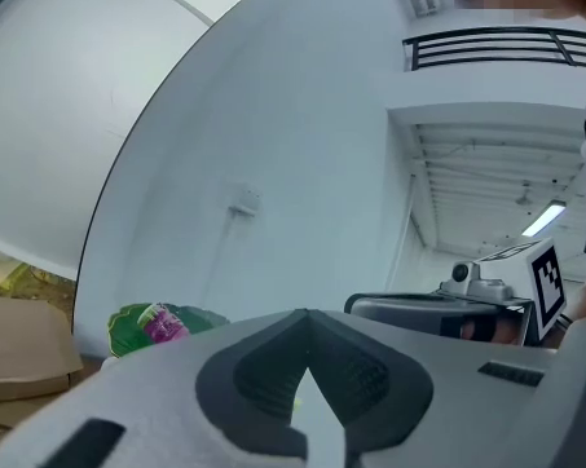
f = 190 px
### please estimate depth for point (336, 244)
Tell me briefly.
The estimated depth of point (336, 244) from the camera is 107.7 centimeters.

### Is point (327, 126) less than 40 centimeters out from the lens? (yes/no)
No

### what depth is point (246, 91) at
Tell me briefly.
Along the camera's viewing axis, point (246, 91) is 52.1 centimeters out.

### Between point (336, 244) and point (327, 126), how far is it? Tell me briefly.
Point (327, 126) and point (336, 244) sit about 63.0 centimeters from each other.

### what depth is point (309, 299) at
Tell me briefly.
Point (309, 299) sits 98.9 centimeters from the camera.

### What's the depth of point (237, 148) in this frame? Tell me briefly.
In this image, the depth of point (237, 148) is roughly 55.9 centimeters.

